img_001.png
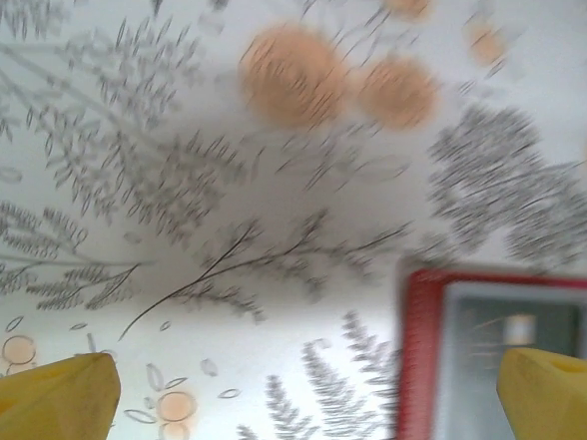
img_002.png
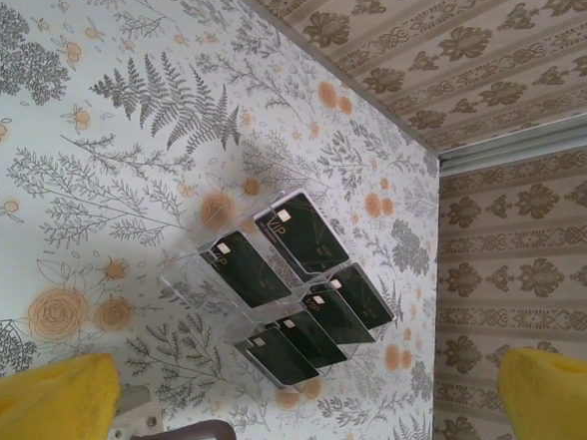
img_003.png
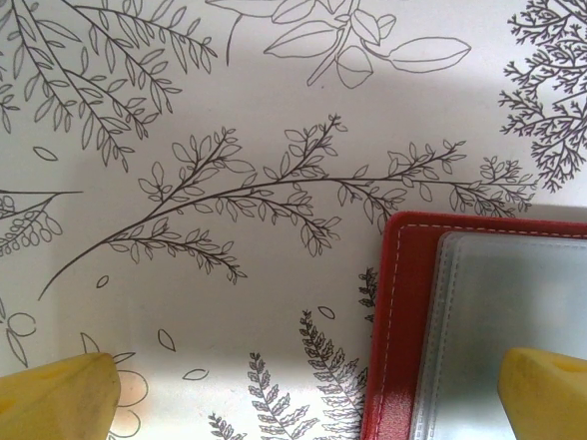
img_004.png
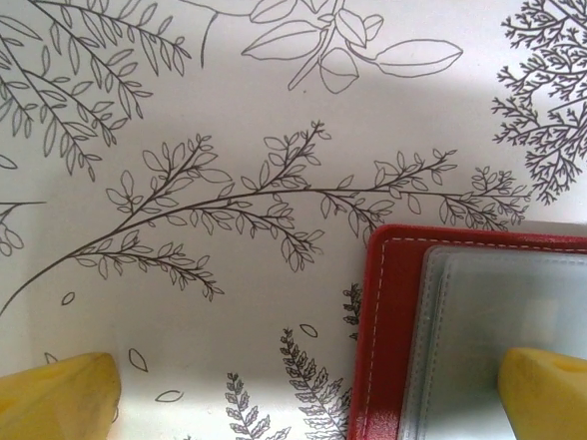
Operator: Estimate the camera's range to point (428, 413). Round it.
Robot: 10 cm
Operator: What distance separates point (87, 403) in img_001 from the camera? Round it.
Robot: 8 cm
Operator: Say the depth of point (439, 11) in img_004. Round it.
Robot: 9 cm
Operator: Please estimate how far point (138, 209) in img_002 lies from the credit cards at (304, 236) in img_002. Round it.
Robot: 16 cm
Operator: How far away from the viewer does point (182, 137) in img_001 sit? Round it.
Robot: 14 cm
